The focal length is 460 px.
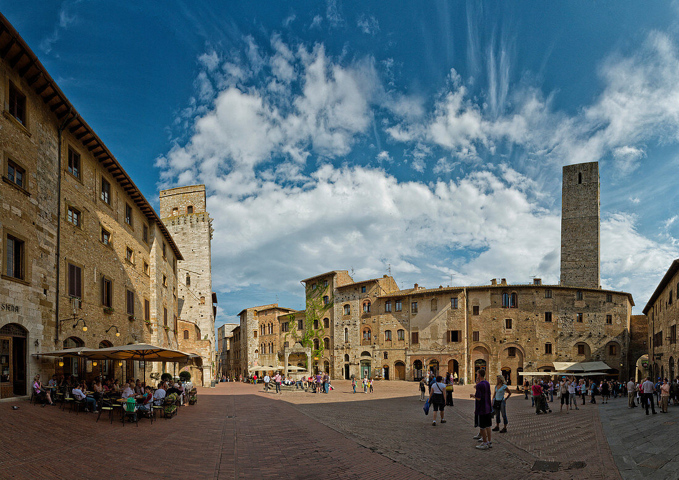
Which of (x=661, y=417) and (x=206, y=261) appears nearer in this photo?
(x=661, y=417)

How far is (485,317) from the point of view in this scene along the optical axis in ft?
152

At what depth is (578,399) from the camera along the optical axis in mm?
30234

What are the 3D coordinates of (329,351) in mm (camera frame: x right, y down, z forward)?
(-1162, 13606, 55594)

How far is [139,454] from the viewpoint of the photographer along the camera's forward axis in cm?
966

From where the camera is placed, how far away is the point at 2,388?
13.7 m

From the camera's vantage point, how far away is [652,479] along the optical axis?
25.6 ft

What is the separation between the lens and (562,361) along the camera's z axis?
44.3 metres

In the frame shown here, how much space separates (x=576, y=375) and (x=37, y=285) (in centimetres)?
3609

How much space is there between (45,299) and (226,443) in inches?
372

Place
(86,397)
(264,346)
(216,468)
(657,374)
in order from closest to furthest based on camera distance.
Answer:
(216,468) → (86,397) → (657,374) → (264,346)

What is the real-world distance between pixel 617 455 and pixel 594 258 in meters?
51.2

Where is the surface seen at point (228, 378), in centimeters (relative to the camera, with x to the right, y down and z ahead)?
(-1905, 2369, 7825)

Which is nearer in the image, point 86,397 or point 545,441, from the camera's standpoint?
point 545,441

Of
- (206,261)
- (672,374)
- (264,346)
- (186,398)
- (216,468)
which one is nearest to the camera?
(216,468)

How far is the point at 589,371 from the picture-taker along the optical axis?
3588cm

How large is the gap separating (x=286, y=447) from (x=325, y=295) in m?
46.7

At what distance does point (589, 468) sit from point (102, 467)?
9.15m

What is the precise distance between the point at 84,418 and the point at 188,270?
39530 mm

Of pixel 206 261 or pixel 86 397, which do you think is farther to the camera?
pixel 206 261

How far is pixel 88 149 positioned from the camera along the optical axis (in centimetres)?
2109

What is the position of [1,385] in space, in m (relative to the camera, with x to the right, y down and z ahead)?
(-10.07, 4.33, 13.64)

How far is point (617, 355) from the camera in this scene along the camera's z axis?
1718 inches
